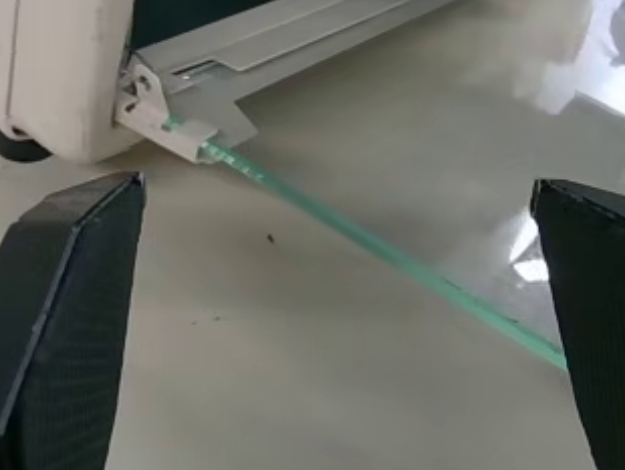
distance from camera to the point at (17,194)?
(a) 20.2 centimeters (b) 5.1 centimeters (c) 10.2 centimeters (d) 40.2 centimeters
a
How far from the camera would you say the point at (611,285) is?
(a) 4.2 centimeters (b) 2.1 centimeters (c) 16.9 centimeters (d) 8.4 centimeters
d
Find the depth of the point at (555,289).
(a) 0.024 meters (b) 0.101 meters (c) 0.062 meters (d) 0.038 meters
b
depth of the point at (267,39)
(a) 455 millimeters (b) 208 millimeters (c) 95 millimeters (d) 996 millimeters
b
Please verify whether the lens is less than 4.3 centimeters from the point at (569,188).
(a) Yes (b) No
b
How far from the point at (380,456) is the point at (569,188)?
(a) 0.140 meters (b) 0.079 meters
b
